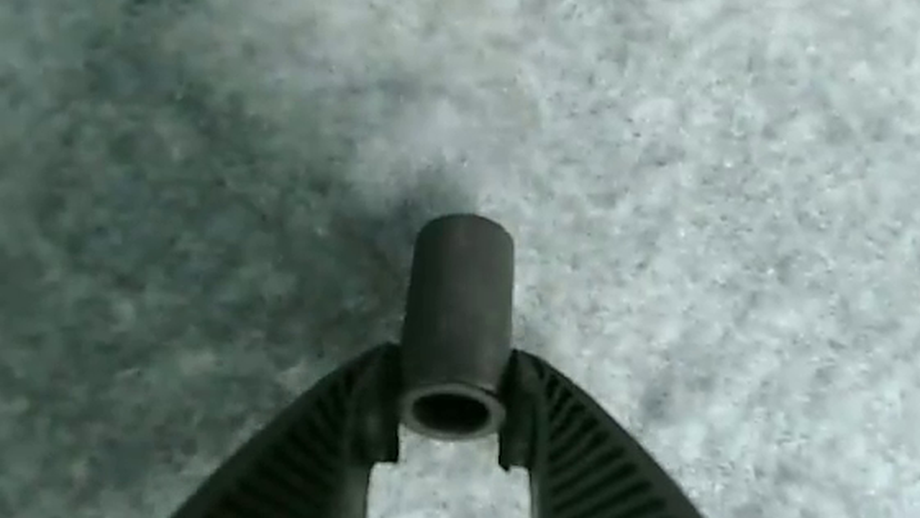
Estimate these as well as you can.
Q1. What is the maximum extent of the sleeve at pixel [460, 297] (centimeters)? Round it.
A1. approximately 4 cm

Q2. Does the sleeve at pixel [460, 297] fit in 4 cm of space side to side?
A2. yep

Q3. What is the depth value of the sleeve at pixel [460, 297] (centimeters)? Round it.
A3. approximately 12 cm

